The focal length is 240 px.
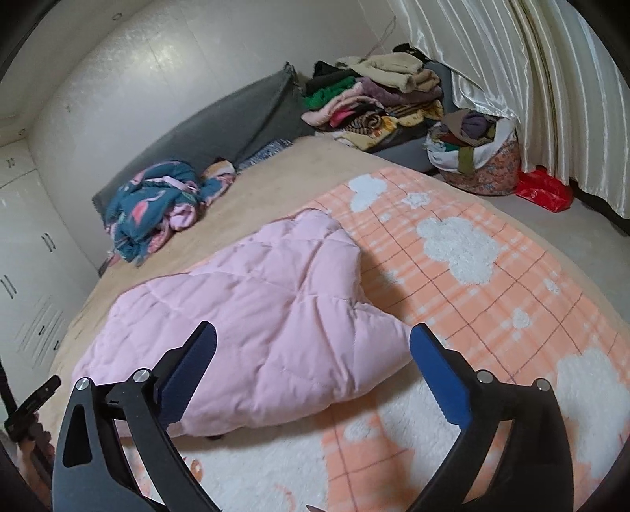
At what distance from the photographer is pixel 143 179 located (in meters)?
1.149

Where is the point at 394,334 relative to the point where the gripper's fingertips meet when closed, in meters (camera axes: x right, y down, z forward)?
(0.060, 0.022, 0.042)

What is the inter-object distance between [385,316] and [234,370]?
131 millimetres

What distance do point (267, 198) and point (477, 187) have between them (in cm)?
107.1

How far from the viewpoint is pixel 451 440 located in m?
0.125

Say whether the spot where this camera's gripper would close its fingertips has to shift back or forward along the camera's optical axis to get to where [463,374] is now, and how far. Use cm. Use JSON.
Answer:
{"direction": "back", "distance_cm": 6.4}

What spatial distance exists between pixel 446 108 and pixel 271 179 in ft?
3.962

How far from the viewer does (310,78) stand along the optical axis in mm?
1632

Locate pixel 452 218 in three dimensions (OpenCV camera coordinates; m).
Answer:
(0.212, -0.060, 0.323)

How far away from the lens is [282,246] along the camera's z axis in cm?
27.2

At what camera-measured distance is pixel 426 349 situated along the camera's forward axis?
90 millimetres

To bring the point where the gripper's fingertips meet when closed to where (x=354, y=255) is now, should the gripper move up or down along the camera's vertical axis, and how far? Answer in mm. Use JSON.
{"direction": "up", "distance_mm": 39}

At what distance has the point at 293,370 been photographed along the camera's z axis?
0.554 feet

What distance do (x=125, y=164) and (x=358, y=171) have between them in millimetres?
2222

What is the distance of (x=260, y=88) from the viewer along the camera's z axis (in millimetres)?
1517

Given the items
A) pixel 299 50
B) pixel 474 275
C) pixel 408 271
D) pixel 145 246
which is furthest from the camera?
pixel 299 50

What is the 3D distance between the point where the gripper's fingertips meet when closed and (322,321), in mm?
58

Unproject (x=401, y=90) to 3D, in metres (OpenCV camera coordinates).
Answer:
(0.496, -0.952, 1.066)

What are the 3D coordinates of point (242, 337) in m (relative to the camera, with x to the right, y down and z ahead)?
(-0.061, 0.068, 0.194)

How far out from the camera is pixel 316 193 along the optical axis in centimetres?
63.2

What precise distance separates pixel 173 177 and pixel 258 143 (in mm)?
730

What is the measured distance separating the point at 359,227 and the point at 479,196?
3.550 feet

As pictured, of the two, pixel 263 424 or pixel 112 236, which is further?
pixel 112 236

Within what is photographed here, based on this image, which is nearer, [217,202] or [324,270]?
[324,270]

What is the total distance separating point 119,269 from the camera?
117.3 centimetres

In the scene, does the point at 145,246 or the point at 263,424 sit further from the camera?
the point at 145,246

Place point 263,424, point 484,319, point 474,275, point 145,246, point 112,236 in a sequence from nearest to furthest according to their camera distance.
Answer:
1. point 263,424
2. point 484,319
3. point 474,275
4. point 145,246
5. point 112,236
